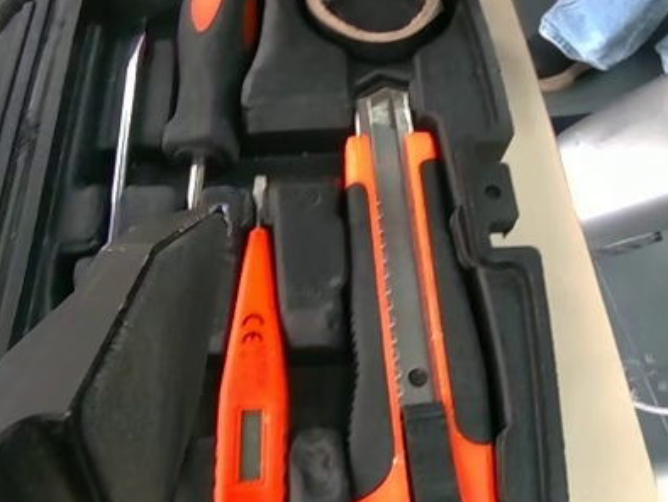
The depth of the tester pen at [251, 412] is 17.5 cm.
The utility knife at [404, 343] has a depth from the camera of 18.0 cm.
The estimated depth of the spot at pixel [9, 433] from the camera is 6.1 cm.
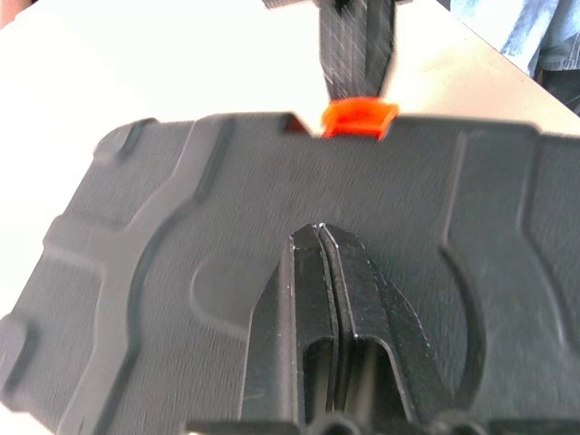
The depth of the latch at [360, 119] is 12.3 cm.
The spot at pixel [493, 198] has a depth from the camera of 10.1 cm.
The estimated depth of the lid at [164, 272] from the camera is 13.3 cm.
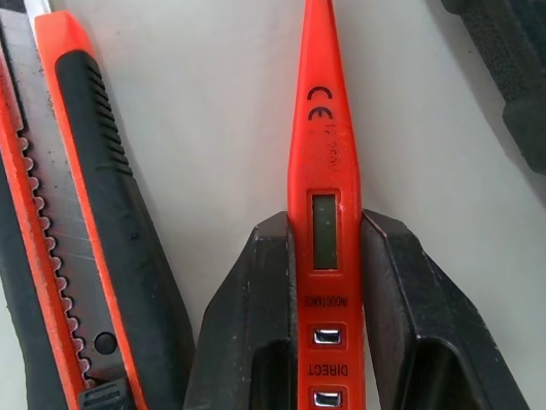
The depth of the slim orange tester pen at [321, 204] is 8.9 cm.
The spot at pixel [477, 142] has a depth from the camera of 9.8 cm.
The estimated depth of the spot at pixel [507, 64] from the camera is 8.5 cm.
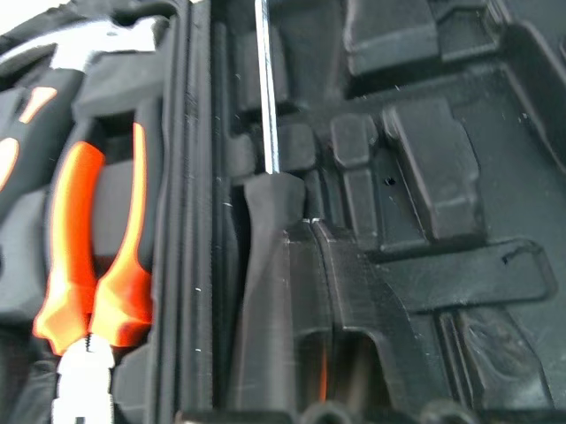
The depth of the pliers at [72, 254] is 13.0 cm.
The spot at pixel [73, 330] has a depth from the camera of 11.6 cm.
The estimated depth of the spot at pixel [21, 140] from the camera is 15.7 cm.
